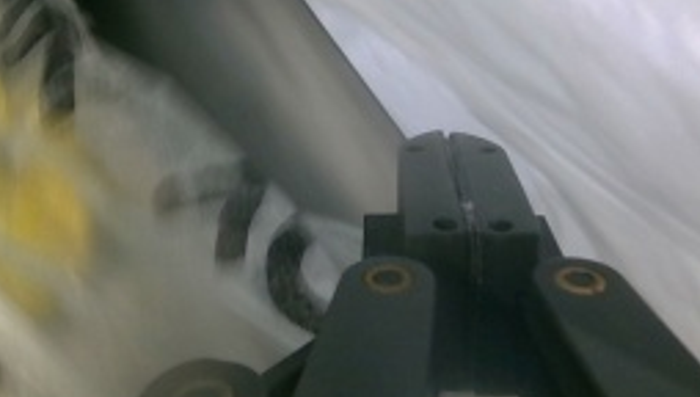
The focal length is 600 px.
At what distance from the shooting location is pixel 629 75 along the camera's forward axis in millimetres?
203

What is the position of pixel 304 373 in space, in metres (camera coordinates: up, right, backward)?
(-0.017, -0.004, -0.059)

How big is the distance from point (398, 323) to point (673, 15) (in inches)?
7.72

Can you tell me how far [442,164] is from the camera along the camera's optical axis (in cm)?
10.4

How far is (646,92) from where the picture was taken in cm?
20.0

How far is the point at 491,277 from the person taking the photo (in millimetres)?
81

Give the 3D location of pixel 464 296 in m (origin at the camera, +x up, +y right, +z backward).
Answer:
(-0.013, 0.016, -0.082)

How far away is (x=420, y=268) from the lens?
74mm

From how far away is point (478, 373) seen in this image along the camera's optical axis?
3.26 inches

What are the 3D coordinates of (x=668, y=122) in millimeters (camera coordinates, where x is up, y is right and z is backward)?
(26, 110, -197)

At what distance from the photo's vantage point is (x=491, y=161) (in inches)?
4.14

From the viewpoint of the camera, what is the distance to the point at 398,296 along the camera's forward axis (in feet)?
0.231

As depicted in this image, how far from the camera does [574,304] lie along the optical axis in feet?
0.226
